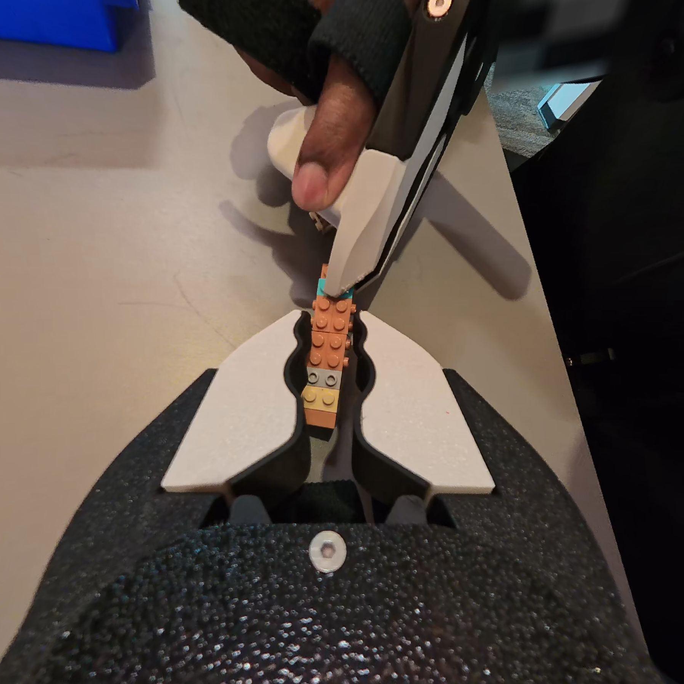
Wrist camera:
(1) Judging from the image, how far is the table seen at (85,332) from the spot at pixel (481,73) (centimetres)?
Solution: Approx. 20.3 centimetres
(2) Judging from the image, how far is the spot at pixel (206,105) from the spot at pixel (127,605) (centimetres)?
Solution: Approx. 24.8 centimetres
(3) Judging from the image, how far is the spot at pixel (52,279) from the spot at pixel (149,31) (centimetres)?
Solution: Approx. 19.0 centimetres
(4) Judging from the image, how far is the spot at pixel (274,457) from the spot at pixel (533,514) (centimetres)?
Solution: Approx. 5.2 centimetres
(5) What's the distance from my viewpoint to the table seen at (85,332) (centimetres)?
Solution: Approx. 13.3 centimetres
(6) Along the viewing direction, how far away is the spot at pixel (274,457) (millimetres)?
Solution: Approx. 66 millimetres
